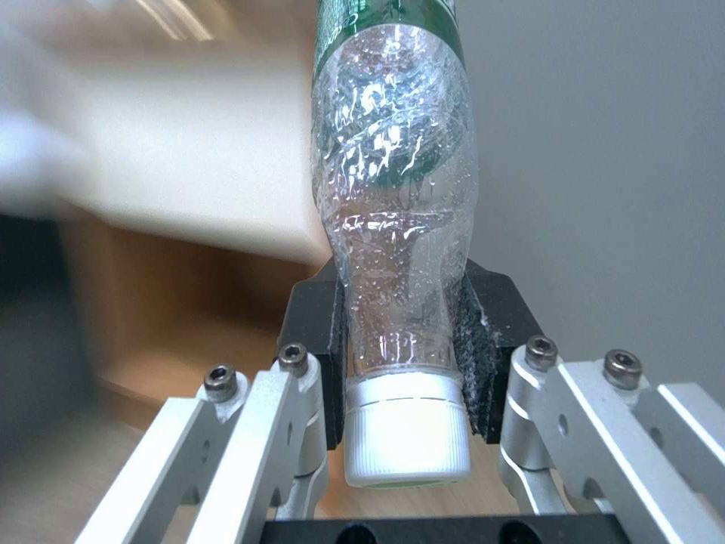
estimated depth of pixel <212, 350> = 0.541 m
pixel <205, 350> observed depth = 0.538 m
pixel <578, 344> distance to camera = 0.584 m
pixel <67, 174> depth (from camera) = 0.431 m
